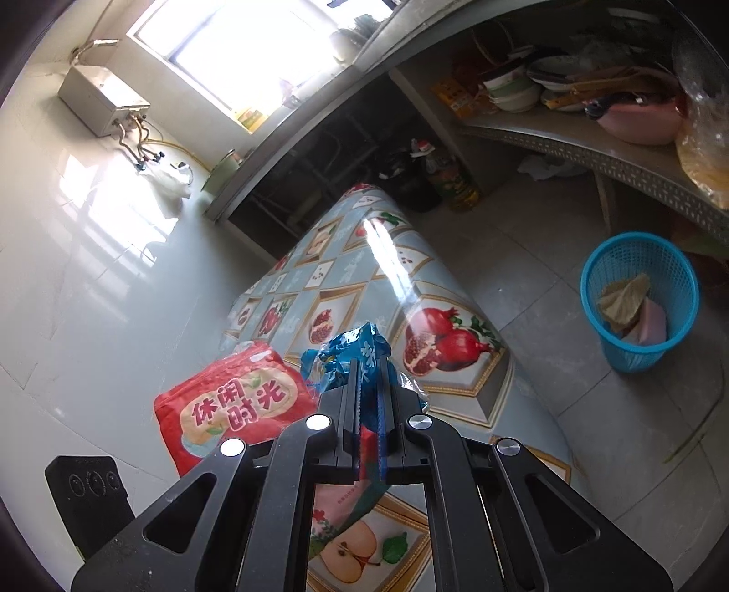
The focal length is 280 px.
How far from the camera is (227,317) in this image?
0.848m

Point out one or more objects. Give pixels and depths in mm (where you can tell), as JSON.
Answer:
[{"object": "counter", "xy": [456, 392], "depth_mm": 194}, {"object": "blue waste basket", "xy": [638, 301]}, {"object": "blue wrapper", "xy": [346, 353]}]

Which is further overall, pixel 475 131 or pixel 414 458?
pixel 475 131

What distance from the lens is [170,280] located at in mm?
706

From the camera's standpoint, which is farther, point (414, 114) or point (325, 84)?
point (414, 114)

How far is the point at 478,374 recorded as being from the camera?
19.7cm

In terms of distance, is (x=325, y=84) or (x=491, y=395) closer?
(x=491, y=395)

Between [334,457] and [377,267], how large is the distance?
31.8 centimetres

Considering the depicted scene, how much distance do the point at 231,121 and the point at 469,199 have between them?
1.418 metres

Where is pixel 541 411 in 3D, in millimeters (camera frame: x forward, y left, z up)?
(166, -123, -82)

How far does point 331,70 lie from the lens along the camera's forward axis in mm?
1168

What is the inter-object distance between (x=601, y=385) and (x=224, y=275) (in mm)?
1226

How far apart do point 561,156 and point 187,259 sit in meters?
1.156

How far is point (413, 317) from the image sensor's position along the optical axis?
0.271 meters

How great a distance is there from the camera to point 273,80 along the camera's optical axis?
1.210m

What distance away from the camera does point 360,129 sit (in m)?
1.234

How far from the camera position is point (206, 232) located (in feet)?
3.324

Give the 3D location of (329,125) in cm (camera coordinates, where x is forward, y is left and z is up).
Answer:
(119.5, 21.9, 86.7)
